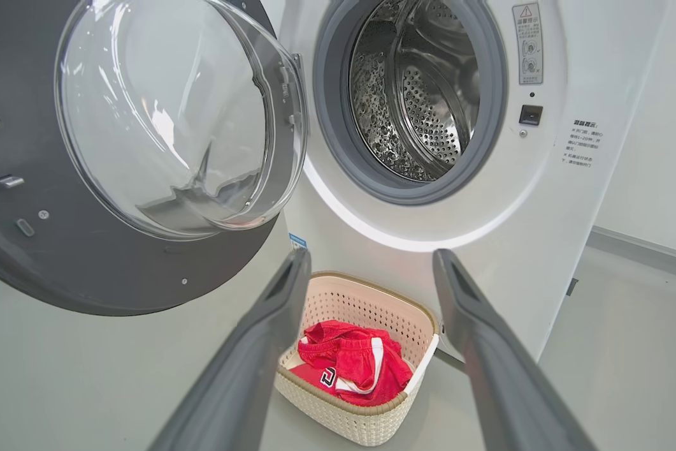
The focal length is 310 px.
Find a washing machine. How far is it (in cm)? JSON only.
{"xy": [139, 187], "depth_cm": 28.8}
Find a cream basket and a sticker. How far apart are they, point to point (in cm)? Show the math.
Cream basket: at (343, 298), depth ≈ 59.1 cm
Sticker: at (584, 139), depth ≈ 30.3 cm
Difference in the image plane ≈ 32.2 cm
Depth difference = 59.1 - 30.3 = 28.8 cm
Distance = √(difference in the image plane² + depth difference²) = √(32.2² + 28.8²) = 43.2 cm
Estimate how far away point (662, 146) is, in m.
0.687
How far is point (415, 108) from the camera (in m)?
0.731
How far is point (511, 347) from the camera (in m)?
0.069
